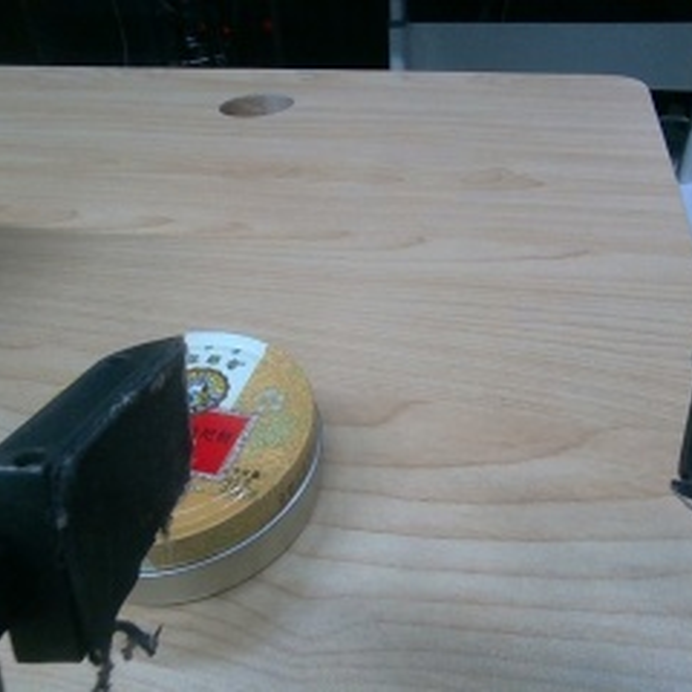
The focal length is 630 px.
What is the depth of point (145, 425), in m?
0.081
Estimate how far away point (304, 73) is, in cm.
47.4
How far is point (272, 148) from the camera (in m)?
0.353
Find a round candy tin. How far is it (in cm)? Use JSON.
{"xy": [240, 511], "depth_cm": 12.9}
